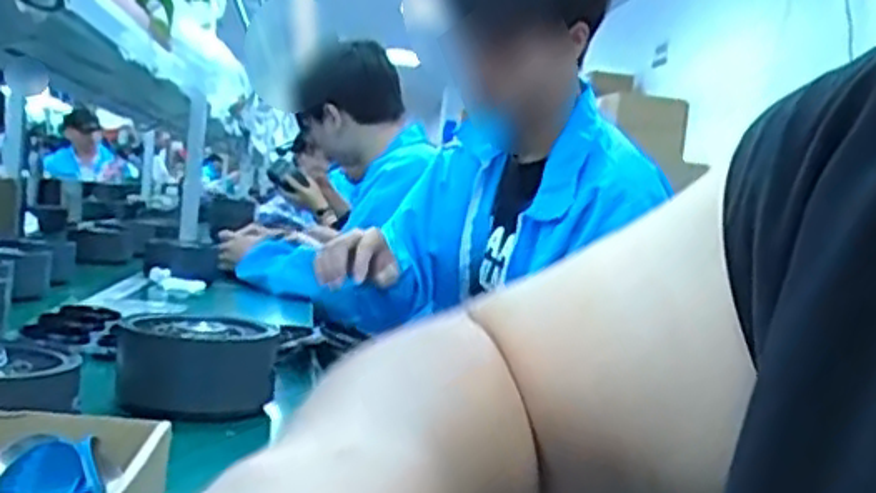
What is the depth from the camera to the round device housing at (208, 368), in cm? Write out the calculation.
Edge pixels: (116, 362), (274, 369)
True size across the view ≈ 14.1 cm
Size in the image = sqrt((274 - 116)^2 + (369 - 362)^2) = 158 px
Focal length ≈ 930 px
Depth = focal length * true size / size in the image = 930 * 14.1 / 158 = 83.0 cm
